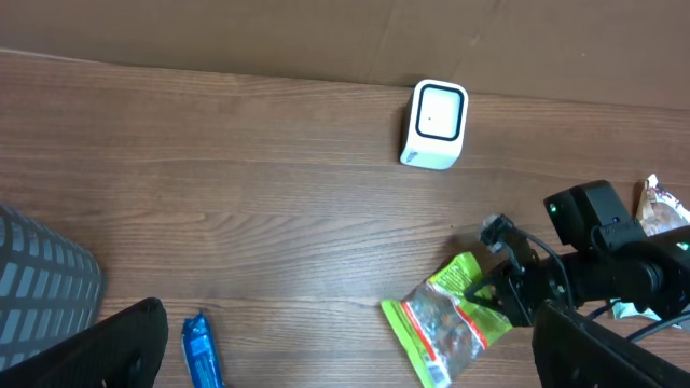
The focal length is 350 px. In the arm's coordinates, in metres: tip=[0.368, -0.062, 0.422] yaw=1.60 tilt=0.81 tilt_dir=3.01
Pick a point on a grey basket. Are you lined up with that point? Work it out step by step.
Grey basket: at (51, 278)
Going straight down, the gripper lands at: (294, 319)
Gap right in the picture: about -0.239 m
Gap up in the picture: about 0.034 m
Picture right, in the arm's axes = (cos(yaw), sin(yaw)) = (cos(1.60), sin(1.60)) = (-0.029, 1.000)
Picture up, in the arm's axes = (-sin(yaw), cos(yaw)) = (-1.000, -0.029)
Move = gap right * picture right + gap up * picture up = -0.239 * (-0.029, 1.000) + 0.034 * (-1.000, -0.029) = (-0.027, -0.240) m
Goal = tip + move = (0.368, -0.062) + (-0.027, -0.240) = (0.341, -0.302) m
Length of the move = sqrt((-0.027)^2 + (-0.240)^2) = 0.242 m
Lined up (within 0.02 m)? 0.242 >= 0.02, so no
